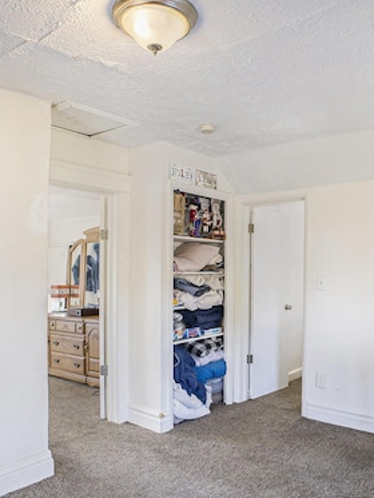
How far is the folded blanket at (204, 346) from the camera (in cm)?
378.7
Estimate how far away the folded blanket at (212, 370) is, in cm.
375.9
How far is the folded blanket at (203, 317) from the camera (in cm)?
384.8
